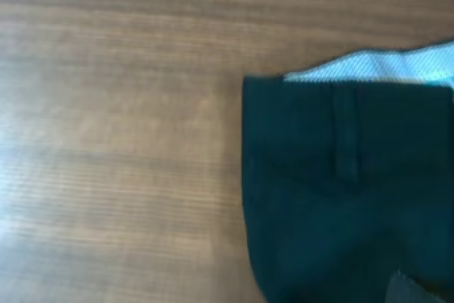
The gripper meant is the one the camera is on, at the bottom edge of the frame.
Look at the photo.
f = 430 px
Query: How far do I shift left or right to line up with the black garment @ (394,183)?
Result: Close to 98 millimeters to the right.
Query: Approach-axis distance from fingertips to the black garment, please.
Result: 105 millimeters from the fingertips.
